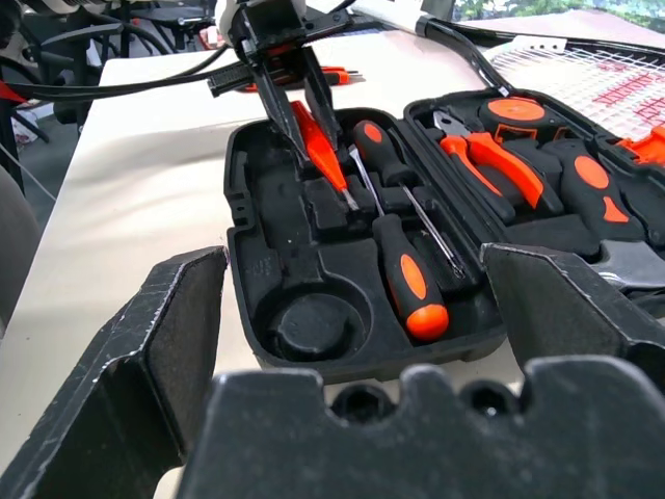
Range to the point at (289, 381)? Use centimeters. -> It's about 4.8 centimeters away.
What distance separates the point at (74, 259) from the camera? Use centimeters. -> 26.7 centimeters, roughly.
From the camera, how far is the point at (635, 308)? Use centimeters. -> 6.3 centimeters.
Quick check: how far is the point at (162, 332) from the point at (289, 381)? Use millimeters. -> Straight line: 25 millimeters.
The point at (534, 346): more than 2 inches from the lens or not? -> Yes.
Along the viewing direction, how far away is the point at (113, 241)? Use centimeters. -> 27.8 centimeters, roughly.
